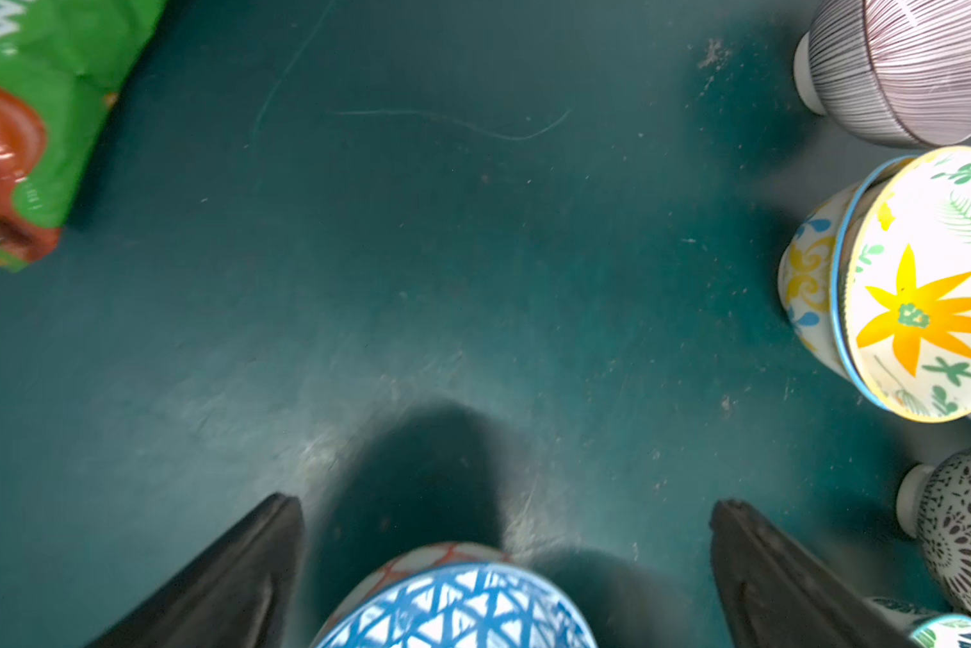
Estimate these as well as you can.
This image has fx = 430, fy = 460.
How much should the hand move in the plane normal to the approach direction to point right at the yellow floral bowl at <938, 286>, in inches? right 9.2 inches / down 0.8 inches
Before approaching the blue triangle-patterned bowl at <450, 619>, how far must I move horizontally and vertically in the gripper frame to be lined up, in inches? left 0.8 inches / down 2.9 inches
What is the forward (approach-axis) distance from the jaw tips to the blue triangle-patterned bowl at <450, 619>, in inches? 0.7 inches
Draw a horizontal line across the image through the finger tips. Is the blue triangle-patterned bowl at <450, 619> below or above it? below
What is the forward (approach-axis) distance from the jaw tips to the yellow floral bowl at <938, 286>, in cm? 14.6 centimeters
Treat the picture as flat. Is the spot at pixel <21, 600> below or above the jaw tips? below
